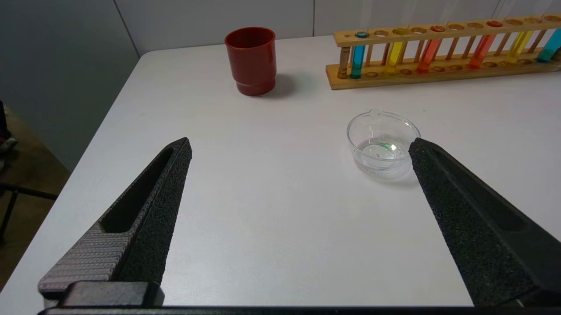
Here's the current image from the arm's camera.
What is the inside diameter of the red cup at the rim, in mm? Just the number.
75
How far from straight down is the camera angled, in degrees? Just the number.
42
